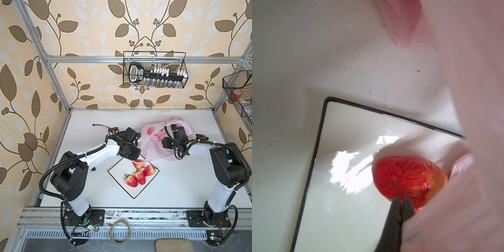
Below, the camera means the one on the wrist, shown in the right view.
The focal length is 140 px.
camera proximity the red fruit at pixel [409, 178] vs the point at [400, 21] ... The red fruit at pixel [409, 178]
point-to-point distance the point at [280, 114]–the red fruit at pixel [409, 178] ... 13.7 centimetres
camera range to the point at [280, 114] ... 15.7 centimetres
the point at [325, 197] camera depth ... 15.9 centimetres
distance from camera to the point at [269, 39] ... 14.9 centimetres
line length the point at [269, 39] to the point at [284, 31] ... 1.5 centimetres
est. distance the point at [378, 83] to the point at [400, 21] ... 6.6 centimetres
